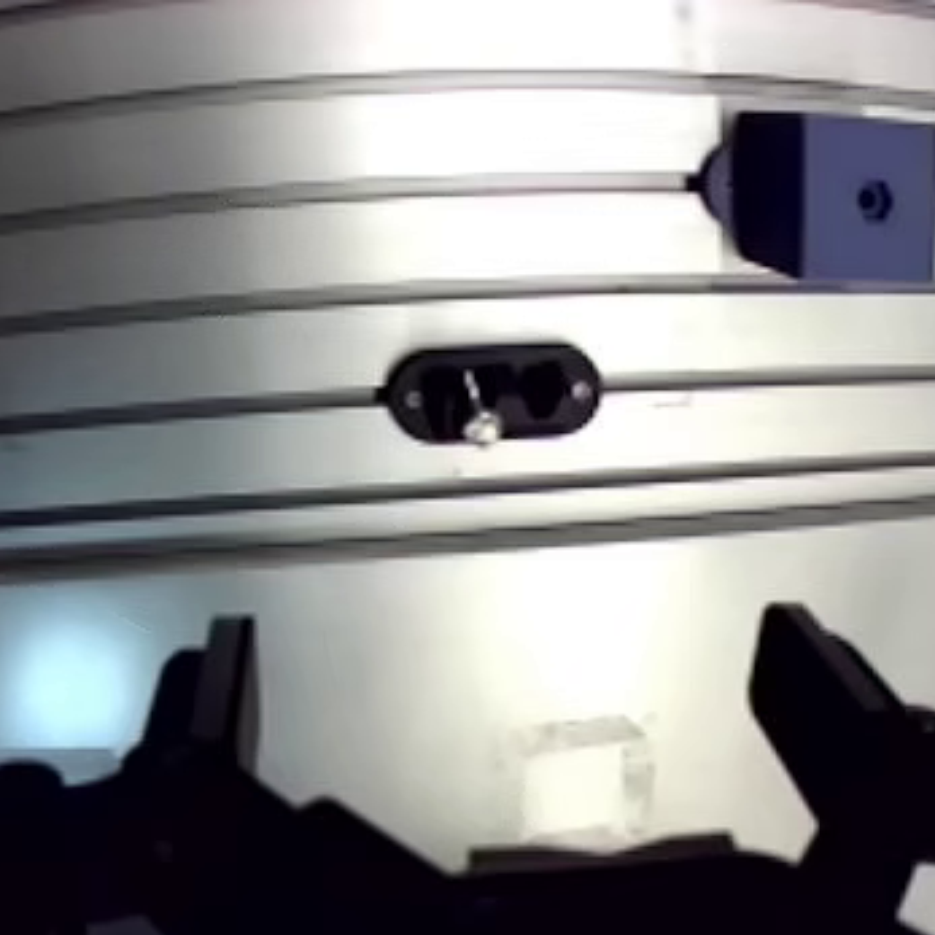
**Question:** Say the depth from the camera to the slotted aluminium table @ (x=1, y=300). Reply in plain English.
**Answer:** 0.474 metres.

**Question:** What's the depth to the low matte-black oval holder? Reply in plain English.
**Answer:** 0.481 metres, roughly.

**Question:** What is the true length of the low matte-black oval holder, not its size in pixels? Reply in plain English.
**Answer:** Probably 0.109 metres.

